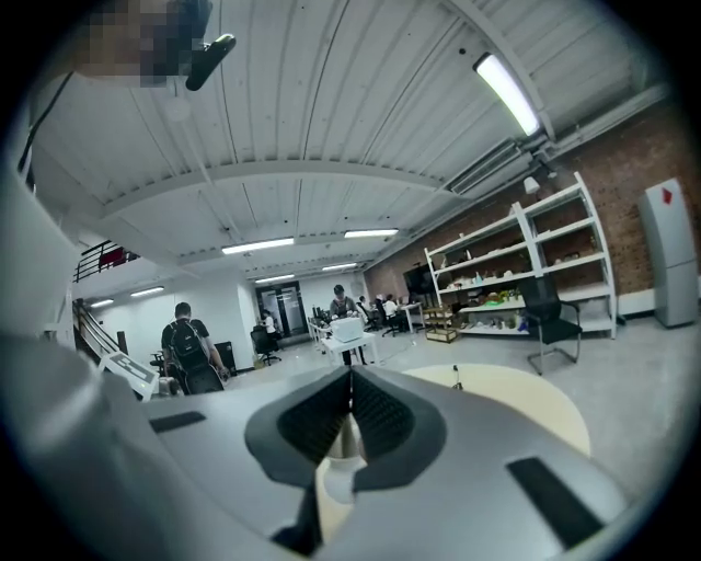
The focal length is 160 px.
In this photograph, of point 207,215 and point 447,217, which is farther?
point 447,217

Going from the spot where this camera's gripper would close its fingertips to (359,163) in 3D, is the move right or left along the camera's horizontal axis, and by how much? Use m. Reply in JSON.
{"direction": "right", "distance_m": 0.114}

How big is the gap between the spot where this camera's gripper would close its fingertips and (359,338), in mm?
2035

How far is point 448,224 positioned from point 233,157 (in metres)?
4.057

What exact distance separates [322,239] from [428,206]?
2437mm

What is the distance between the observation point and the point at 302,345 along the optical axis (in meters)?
5.483

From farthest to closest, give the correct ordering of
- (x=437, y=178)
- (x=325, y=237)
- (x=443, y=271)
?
1. (x=325, y=237)
2. (x=443, y=271)
3. (x=437, y=178)

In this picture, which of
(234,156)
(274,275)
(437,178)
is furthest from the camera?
(274,275)

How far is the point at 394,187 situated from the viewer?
8.062 ft

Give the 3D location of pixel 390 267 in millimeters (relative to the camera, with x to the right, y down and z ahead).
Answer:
(1380, -566, 5718)

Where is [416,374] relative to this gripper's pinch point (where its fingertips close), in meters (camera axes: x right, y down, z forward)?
(0.383, 0.466, 0.742)

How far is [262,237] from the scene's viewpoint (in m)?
3.045

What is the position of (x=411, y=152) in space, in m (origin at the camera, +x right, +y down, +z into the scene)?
(0.769, -1.683, 1.729)

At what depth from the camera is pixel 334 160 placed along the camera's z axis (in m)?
1.690

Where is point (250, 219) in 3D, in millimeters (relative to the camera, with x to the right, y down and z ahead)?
(-1645, -1049, 2355)

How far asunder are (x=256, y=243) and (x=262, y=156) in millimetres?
1342

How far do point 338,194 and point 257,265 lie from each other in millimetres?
3365

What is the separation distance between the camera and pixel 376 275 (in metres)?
6.553

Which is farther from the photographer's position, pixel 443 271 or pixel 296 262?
pixel 296 262

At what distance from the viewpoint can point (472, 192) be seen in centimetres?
230.8

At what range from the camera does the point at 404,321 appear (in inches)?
184.32

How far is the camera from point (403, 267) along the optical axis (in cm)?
508.6

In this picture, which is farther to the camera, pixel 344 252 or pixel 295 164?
pixel 344 252

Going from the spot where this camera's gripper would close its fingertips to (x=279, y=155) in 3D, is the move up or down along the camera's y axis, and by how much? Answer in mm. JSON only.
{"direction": "up", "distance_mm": 1416}

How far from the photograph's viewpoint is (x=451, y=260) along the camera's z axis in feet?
11.048

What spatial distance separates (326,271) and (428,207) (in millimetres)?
3794

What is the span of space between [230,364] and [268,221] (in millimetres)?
3497
